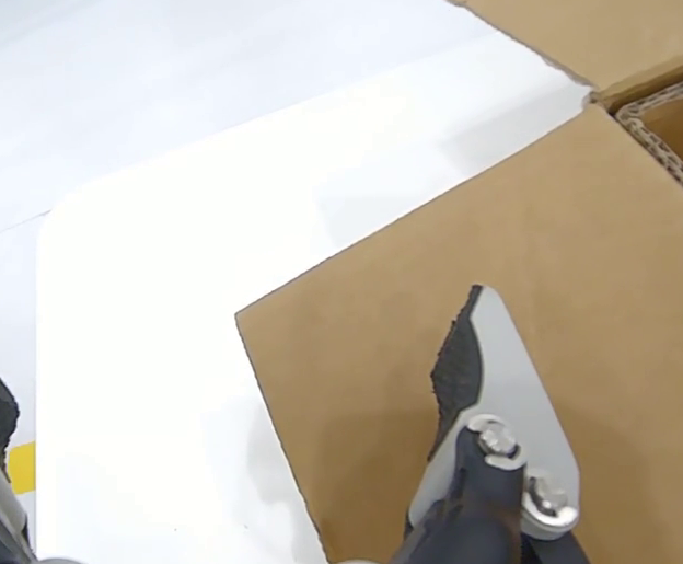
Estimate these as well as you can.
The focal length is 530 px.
Input: Using depth, how far is pixel x=618, y=46 from pixel x=617, y=331 in mm? Return JSON.
Output: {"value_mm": 99}
Input: So how far away from us is pixel x=233, y=547 in this picture in mm? Return JSON.
Output: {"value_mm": 258}
Input: Could you check which is nearer to the camera, pixel x=201, y=133 or pixel x=487, y=494? Return JSON.
Output: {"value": "pixel x=487, y=494"}
Input: In terms of depth, which comes first from the camera: pixel x=489, y=103 or pixel x=618, y=46? Return JSON.
Output: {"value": "pixel x=618, y=46"}
Input: Give me the range from the camera to pixel x=617, y=331. Answer in mm. Return JSON.
Output: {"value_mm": 121}
Input: I need to know: is pixel x=473, y=45 over 170 mm from the camera? Return JSON.
Output: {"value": true}
Input: Distance, pixel x=489, y=103 to pixel x=487, y=494 in mm? Return JSON.
Output: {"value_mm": 328}
